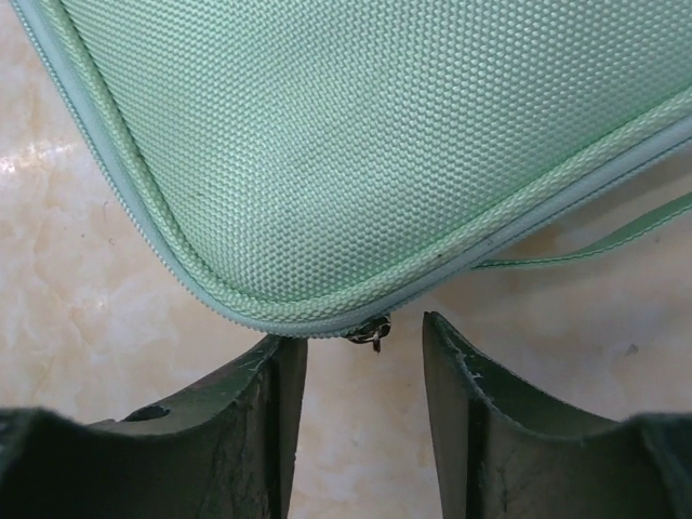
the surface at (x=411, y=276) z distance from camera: 10.2 cm
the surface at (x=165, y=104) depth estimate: 11.5 cm
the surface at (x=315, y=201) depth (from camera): 10.4 cm
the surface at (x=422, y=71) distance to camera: 9.9 cm
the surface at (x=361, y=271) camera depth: 10.4 cm
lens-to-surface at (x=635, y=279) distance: 17.5 cm
